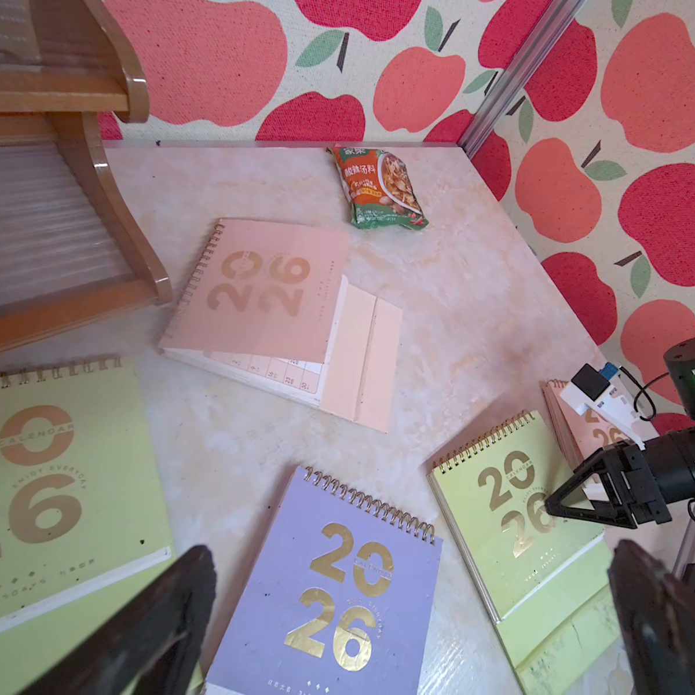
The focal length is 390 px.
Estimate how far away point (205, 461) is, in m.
0.302
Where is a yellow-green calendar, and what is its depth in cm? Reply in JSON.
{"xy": [13, 505], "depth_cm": 23.3}
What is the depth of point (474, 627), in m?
0.346
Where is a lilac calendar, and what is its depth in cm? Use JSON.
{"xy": [329, 621], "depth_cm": 29.0}
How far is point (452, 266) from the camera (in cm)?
57.0
